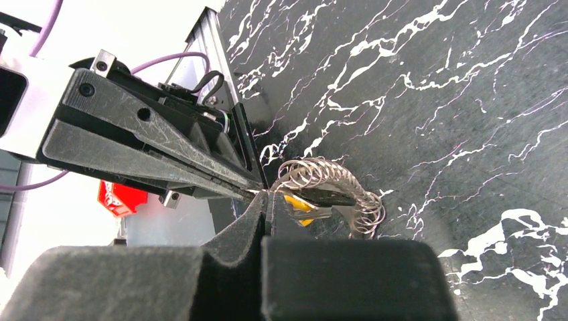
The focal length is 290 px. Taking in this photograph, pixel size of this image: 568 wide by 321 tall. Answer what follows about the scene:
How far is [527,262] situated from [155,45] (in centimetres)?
73.5

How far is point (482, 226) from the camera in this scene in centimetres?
20.3

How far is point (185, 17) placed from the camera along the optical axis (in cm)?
64.0

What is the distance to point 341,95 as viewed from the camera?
1.041 ft

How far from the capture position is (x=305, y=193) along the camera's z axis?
0.178 meters

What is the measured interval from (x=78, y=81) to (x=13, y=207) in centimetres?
233.8

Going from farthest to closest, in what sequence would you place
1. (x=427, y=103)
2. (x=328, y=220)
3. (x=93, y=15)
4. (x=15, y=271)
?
(x=15, y=271) → (x=93, y=15) → (x=328, y=220) → (x=427, y=103)

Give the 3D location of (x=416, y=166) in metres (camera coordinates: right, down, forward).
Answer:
(0.112, 0.002, 0.245)

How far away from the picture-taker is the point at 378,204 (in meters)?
0.259

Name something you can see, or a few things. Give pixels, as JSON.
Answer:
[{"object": "keyring", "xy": [321, 170]}]

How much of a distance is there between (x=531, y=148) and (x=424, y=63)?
110 millimetres

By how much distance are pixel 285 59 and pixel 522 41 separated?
0.859 feet

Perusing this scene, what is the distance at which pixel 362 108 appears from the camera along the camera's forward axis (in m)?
0.294

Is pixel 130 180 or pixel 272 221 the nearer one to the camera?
pixel 272 221

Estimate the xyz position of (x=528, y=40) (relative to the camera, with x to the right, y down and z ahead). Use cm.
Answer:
(17.4, -8.8, 20.5)

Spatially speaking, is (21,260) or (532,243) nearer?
(532,243)

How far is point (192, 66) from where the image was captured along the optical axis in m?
0.625

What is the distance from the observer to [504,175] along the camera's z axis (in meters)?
0.200
